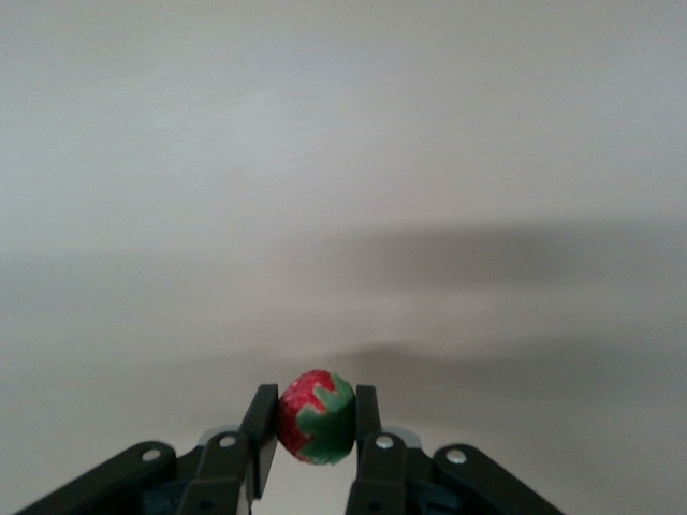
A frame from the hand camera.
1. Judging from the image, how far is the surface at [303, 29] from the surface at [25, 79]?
13.9cm.
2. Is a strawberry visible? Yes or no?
Yes.
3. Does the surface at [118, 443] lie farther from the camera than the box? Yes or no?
Not in the image.
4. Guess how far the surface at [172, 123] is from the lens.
19.7cm.
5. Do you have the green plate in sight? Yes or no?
No.
